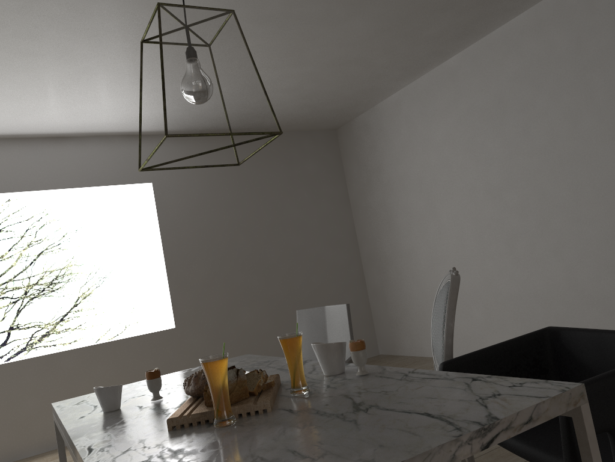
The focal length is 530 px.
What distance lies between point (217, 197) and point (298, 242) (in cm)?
91

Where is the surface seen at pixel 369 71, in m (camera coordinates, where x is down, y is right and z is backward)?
(-1.23, 0.48, -4.12)

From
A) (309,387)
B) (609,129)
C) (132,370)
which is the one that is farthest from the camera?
(132,370)

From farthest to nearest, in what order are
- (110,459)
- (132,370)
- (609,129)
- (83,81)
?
1. (132,370)
2. (83,81)
3. (609,129)
4. (110,459)

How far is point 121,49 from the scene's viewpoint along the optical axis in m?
3.06

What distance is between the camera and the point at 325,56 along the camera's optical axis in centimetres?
370

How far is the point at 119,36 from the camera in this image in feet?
9.56

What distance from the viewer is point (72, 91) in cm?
351

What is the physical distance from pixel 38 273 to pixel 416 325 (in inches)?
131

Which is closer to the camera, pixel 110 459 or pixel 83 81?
pixel 110 459

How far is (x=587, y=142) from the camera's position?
10.8 ft

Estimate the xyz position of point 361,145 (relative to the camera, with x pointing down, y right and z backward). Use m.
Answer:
(-0.85, 0.54, -5.29)

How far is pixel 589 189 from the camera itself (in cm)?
332

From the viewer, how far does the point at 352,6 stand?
306 centimetres

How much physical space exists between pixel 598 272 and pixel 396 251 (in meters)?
1.96

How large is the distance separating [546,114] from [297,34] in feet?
5.62

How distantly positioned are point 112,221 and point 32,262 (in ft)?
2.41

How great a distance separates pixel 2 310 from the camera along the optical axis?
4267 millimetres

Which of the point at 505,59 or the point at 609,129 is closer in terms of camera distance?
the point at 609,129

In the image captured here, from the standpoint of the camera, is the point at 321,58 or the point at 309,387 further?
the point at 321,58

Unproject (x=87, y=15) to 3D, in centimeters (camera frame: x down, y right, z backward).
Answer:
(-107, -110, -266)

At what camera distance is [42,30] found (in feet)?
8.93

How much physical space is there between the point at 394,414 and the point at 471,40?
3.46 m
